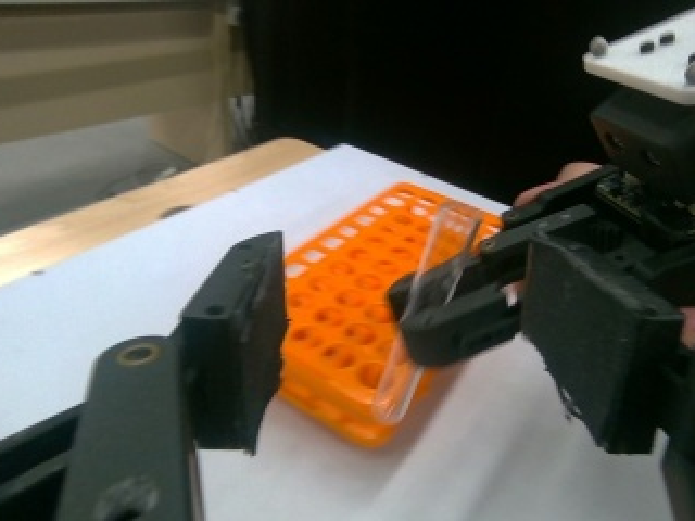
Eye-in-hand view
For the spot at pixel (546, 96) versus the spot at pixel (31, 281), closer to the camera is the spot at pixel (31, 281).
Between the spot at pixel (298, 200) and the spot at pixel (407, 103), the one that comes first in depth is the spot at pixel (298, 200).
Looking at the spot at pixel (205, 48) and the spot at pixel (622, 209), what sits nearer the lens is the spot at pixel (622, 209).
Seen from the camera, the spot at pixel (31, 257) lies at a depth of 41.5 cm.
